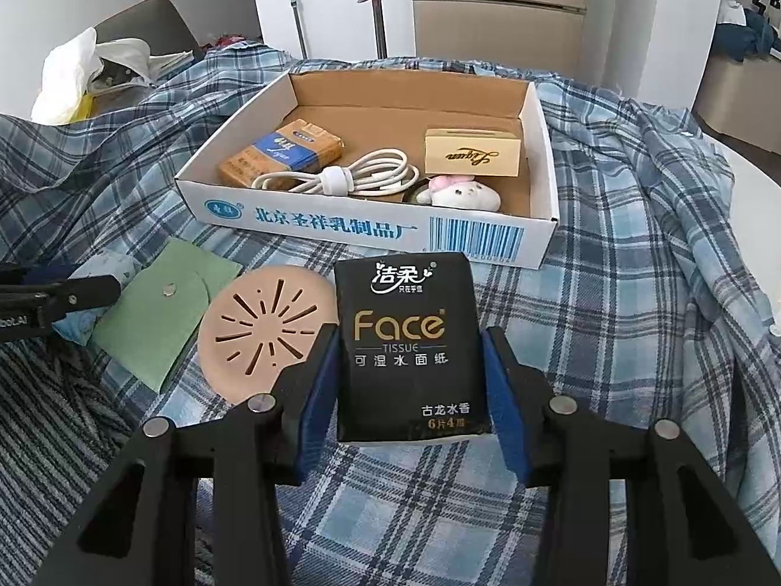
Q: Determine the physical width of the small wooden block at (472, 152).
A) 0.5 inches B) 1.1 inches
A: B)
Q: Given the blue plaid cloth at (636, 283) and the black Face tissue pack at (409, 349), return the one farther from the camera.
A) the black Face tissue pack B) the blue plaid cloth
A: B)
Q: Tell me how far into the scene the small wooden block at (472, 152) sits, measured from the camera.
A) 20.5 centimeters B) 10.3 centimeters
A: A)
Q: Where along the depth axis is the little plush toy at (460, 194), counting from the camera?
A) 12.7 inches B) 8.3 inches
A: B)
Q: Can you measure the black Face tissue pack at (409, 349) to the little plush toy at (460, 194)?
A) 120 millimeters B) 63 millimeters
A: A)
